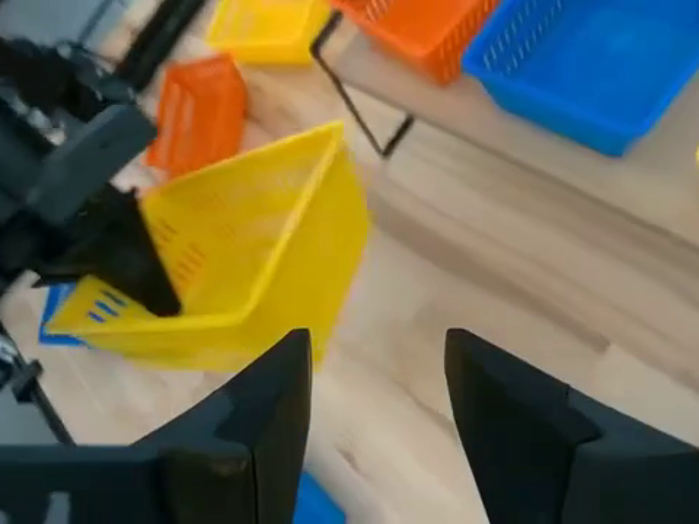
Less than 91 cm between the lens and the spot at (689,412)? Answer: yes
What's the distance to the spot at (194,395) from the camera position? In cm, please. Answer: 54.8 cm or so.
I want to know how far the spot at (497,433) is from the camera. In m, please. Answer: Maybe 0.081 m.
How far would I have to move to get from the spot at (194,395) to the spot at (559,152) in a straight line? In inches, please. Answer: Just about 18.0 in.
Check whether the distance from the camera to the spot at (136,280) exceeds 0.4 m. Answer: no
